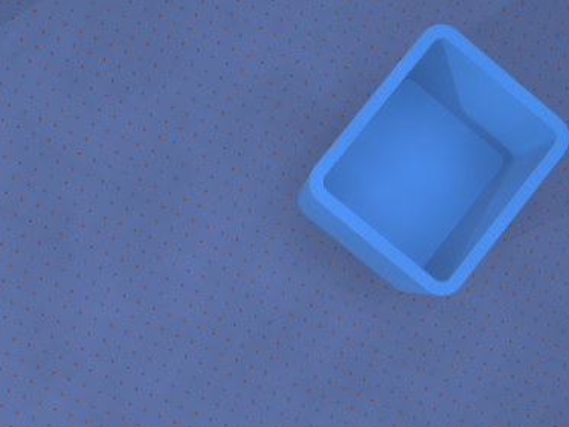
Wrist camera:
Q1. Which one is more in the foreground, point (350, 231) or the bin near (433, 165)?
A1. Point (350, 231)

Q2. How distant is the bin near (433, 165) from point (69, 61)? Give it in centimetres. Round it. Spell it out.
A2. Twenty-six centimetres

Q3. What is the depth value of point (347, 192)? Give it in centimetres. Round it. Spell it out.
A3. Forty-four centimetres

